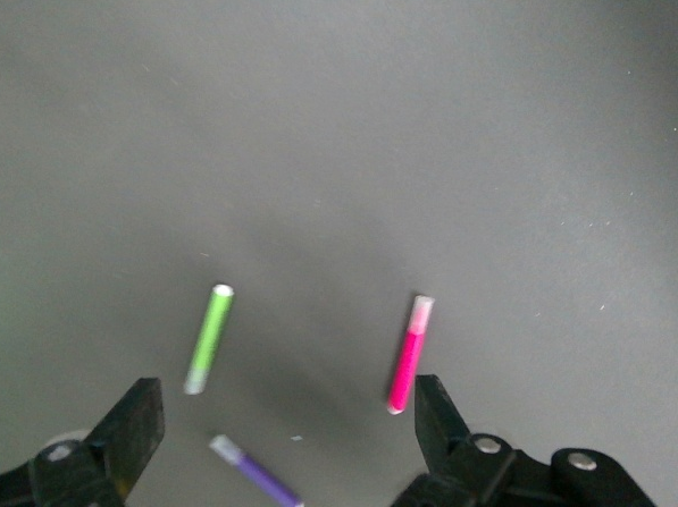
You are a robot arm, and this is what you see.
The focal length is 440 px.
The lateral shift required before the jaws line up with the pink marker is 9.6 centimetres to the right.
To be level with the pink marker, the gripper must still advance 27.0 centimetres.
